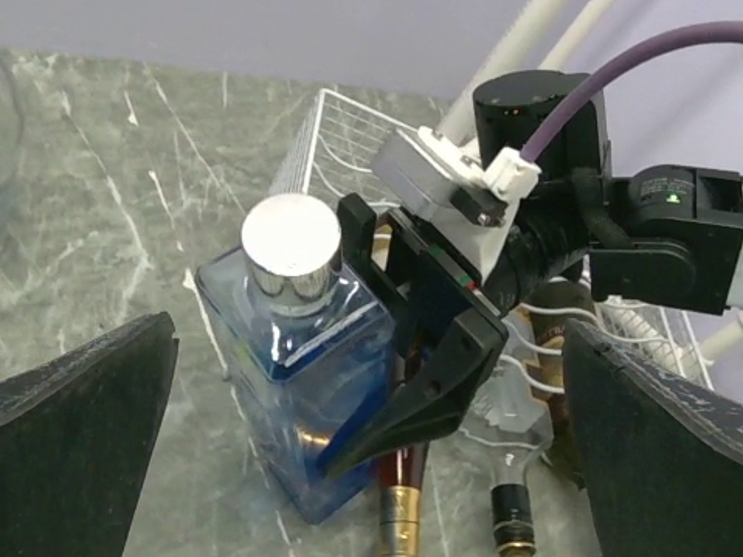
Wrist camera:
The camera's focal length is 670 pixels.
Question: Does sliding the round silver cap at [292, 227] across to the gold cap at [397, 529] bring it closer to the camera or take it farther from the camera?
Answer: Farther.

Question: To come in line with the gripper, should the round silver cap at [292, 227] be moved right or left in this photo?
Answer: Right.

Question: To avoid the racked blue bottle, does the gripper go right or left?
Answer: Right.

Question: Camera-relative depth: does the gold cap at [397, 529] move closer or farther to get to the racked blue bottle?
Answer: Closer.

